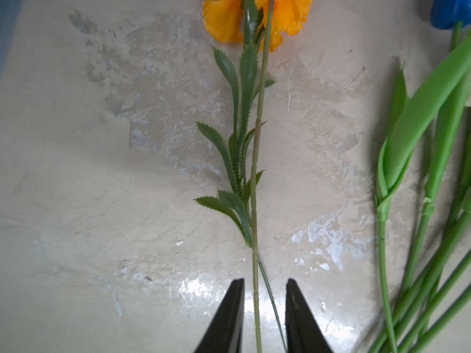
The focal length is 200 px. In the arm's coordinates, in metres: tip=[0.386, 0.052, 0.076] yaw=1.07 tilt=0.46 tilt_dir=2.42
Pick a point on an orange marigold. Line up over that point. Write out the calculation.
Orange marigold: at (221, 11)
Where the gripper would land: (253, 245)
Error right in the image ~ -0.020 m
Error up in the image ~ 0.147 m
Image right, in the arm's axes = (cos(yaw), sin(yaw)) = (cos(1.07), sin(1.07)) = (0.480, 0.877)
Image up, in the arm's axes = (-sin(yaw), cos(yaw)) = (-0.877, 0.480)
Move = error right * image right + error up * image up = -0.020 * (0.480, 0.877) + 0.147 * (-0.877, 0.480) = (-0.139, 0.053) m
Target = tip + move = (0.386, 0.052) + (-0.139, 0.053) = (0.247, 0.105) m
Length of the move = sqrt((-0.139)**2 + 0.053**2) = 0.149 m
Already lined up (within 0.02 m)? 0.149 >= 0.02, so no
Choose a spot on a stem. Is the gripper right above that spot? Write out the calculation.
Stem: at (257, 320)
Where the gripper would land: (253, 245)
Error right in the image ~ 0.004 m
Error up in the image ~ -0.057 m
Image right, in the arm's axes = (cos(yaw), sin(yaw)) = (cos(1.07), sin(1.07)) = (0.480, 0.877)
Image up, in the arm's axes = (-sin(yaw), cos(yaw)) = (-0.877, 0.480)
Move = error right * image right + error up * image up = 0.004 * (0.480, 0.877) + (-0.057) * (-0.877, 0.480) = (0.052, -0.024) m
Target = tip + move = (0.386, 0.052) + (0.052, -0.024) = (0.438, 0.028) m
Length of the move = sqrt(0.052**2 + (-0.024)**2) = 0.057 m
Lined up (within 0.02 m)? 0.057 >= 0.02, so no
